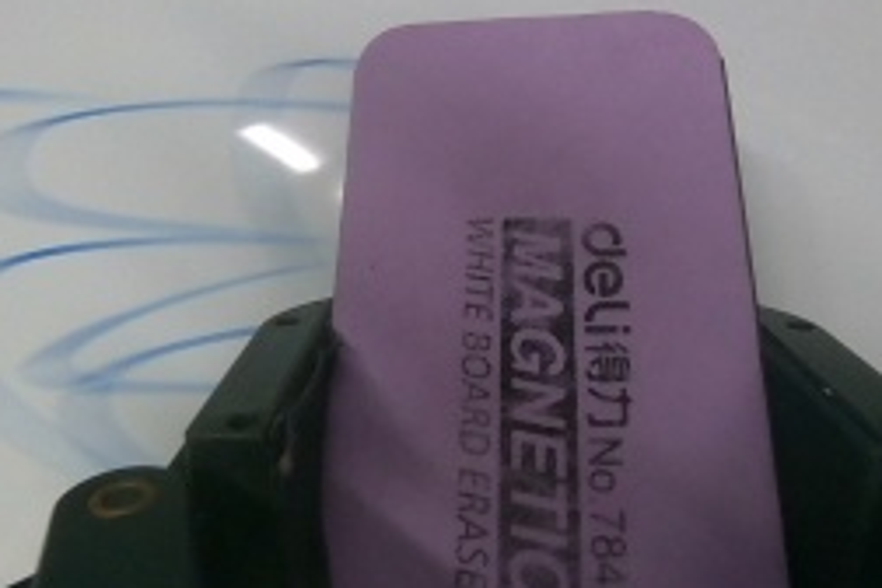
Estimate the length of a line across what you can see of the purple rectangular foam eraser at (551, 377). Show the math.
True size ~ 4.3 cm
Edge pixels: (332, 381), (756, 375)
Size in the image = sqrt((756 - 332)**2 + (381 - 375)**2) = 424 px
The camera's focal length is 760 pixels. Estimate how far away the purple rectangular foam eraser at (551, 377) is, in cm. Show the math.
Distance from the camera = focal length * true size / size in the image = 760 * 4.3 / 424 = 7.7 cm
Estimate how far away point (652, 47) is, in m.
0.089
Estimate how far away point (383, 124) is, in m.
0.089
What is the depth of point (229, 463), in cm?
6.5
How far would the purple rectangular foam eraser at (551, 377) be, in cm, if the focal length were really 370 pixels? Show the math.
Distance from the camera = focal length * true size / size in the image = 370 * 4.3 / 424 = 3.8 cm
